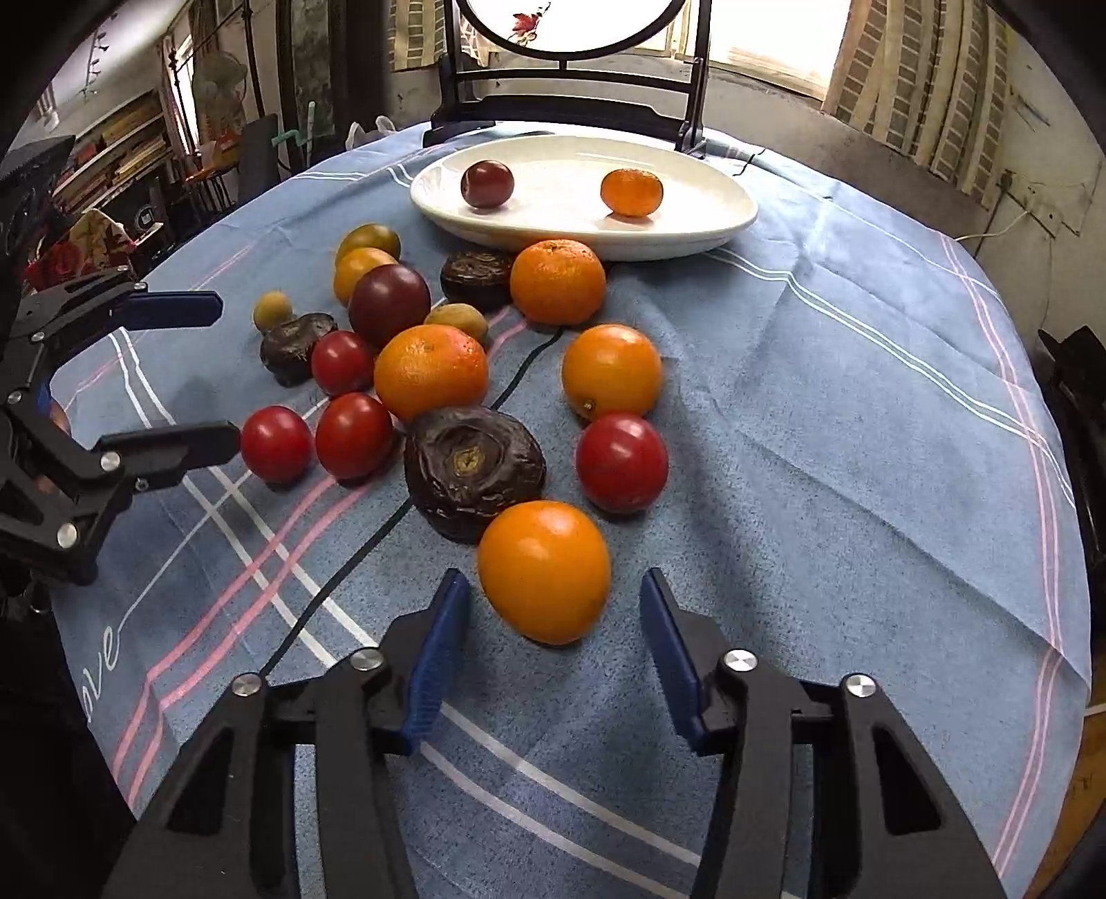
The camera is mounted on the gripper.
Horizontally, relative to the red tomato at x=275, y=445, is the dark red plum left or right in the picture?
right
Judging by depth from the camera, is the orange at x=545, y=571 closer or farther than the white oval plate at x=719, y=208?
closer
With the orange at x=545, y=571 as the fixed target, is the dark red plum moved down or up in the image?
down
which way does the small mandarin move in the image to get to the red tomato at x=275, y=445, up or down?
down
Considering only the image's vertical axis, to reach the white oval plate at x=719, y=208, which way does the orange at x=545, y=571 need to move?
up
